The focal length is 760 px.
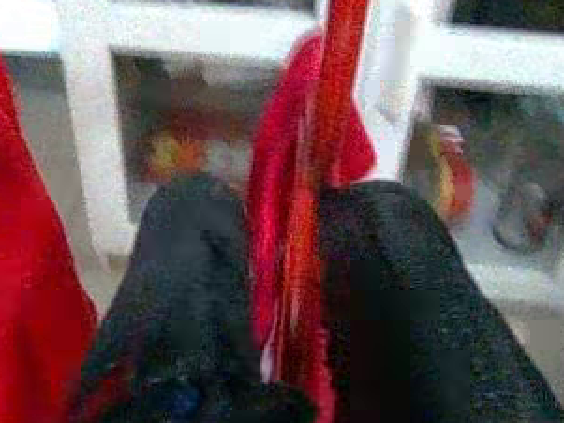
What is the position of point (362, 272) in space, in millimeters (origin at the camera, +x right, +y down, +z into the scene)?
(8, 6, 77)

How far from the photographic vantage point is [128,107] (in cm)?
90.5

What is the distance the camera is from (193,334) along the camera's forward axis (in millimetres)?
65

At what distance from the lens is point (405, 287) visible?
7.3cm

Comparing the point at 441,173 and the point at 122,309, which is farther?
the point at 441,173

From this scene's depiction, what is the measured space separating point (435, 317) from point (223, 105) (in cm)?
87.1

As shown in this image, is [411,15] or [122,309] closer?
[122,309]

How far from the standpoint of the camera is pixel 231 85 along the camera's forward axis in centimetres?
89.4

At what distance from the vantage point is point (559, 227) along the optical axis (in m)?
0.965

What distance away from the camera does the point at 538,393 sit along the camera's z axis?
0.065 metres

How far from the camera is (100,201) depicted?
3.189 ft

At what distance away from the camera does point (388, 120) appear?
84.2 centimetres

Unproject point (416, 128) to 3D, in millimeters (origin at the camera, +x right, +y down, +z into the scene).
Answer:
(160, -101, 911)

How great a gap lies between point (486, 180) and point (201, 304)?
0.928 metres

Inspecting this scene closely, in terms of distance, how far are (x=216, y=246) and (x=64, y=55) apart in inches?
31.41

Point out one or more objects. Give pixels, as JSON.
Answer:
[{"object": "red wire hanger", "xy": [345, 77]}]

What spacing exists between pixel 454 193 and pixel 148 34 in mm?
413

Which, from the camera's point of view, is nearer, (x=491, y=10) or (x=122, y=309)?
(x=122, y=309)
